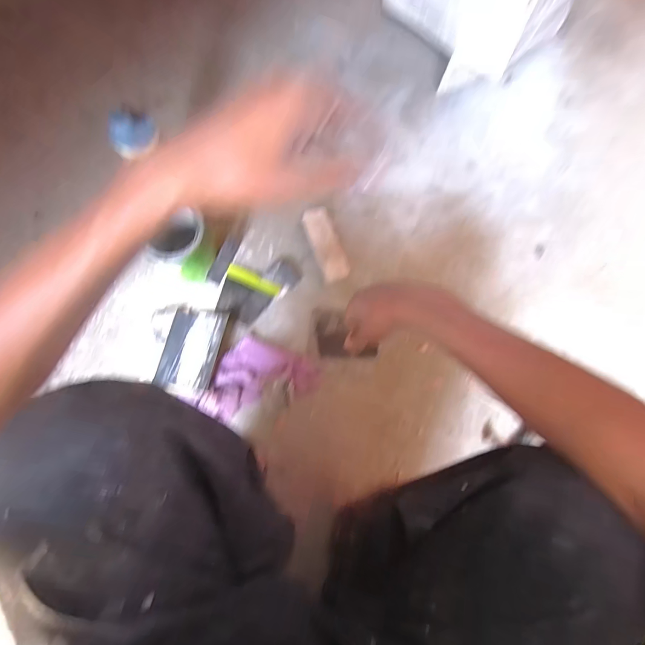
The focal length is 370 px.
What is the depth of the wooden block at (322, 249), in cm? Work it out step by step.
Edge pixels: (311, 208), (339, 280)
True span ≈ 14.7 cm
Apparent span = √((339 - 311)² + (280 - 208)²) = 77 px
Distance from the camera = focal length × true span / apparent span = 370 × 14.7 / 77 = 70.6 cm
